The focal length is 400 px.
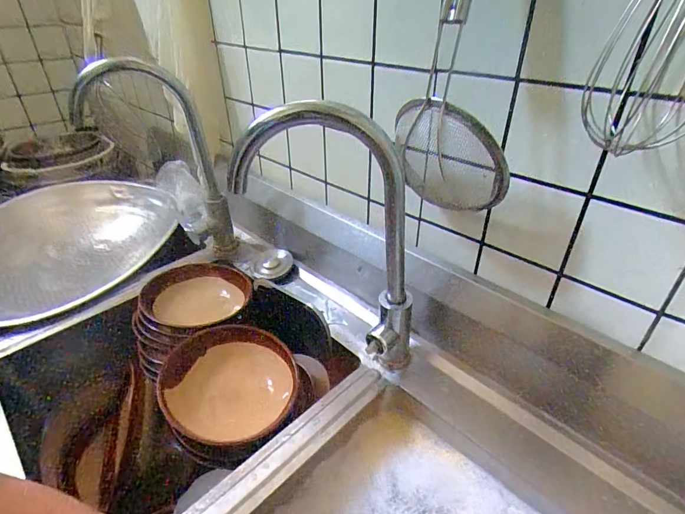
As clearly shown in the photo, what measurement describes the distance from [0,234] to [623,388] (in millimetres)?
1215

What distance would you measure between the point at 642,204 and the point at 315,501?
19.48 inches

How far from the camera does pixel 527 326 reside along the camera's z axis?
0.496 metres

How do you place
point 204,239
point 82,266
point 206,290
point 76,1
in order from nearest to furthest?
point 206,290 < point 204,239 < point 82,266 < point 76,1

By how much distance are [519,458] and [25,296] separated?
3.347ft

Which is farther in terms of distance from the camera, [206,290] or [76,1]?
[76,1]

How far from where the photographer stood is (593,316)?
458 millimetres

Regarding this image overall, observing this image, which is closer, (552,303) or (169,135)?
(552,303)

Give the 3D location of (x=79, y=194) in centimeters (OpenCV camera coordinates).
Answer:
(-64.7, -15.3, 97.6)

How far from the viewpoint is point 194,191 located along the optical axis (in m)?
0.963

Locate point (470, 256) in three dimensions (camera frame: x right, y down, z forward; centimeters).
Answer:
(17.4, -0.1, 53.8)

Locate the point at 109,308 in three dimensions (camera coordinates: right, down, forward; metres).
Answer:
(-0.405, 0.090, 0.687)

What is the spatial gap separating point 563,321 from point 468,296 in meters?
0.115

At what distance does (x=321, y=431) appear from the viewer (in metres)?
0.500

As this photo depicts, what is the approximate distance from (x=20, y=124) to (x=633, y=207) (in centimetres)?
170.6

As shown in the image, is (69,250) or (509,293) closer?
(509,293)

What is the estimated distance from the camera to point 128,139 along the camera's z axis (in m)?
1.277

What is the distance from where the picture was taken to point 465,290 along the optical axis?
0.535 meters

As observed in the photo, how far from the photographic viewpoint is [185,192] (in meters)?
0.971

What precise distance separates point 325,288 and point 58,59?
1.249 meters

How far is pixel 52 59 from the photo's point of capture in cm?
128.5

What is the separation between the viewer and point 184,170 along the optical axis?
964 mm

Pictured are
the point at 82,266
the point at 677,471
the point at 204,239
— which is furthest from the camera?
the point at 82,266
